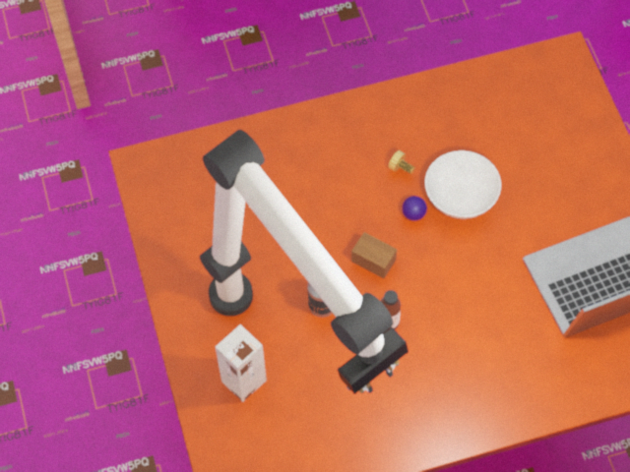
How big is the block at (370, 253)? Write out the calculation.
Actual size: about 9.1 cm
Edge pixels: (355, 245), (392, 265)
Apparent size = sqrt((392 - 355)^2 + (265 - 245)^2) = 42 px
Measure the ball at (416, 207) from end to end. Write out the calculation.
Actual size: about 5.5 cm
Edge pixels: (402, 212), (426, 204)
Apparent size = sqrt((426 - 402)^2 + (212 - 204)^2) = 25 px
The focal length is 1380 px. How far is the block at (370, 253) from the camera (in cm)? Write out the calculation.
Distance from the camera = focal length * actual size / apparent size = 1380 * 9.1 / 42 = 299.0 cm
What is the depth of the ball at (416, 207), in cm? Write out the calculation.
Distance from the camera = focal length * actual size / apparent size = 1380 * 5.5 / 25 = 303.6 cm
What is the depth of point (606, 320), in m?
3.00
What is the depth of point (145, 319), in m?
3.80
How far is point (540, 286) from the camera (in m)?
3.04
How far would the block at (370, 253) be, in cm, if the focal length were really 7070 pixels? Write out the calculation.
Distance from the camera = focal length * actual size / apparent size = 7070 * 9.1 / 42 = 1531.8 cm
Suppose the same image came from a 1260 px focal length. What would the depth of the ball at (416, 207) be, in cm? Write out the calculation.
Distance from the camera = focal length * actual size / apparent size = 1260 * 5.5 / 25 = 277.2 cm
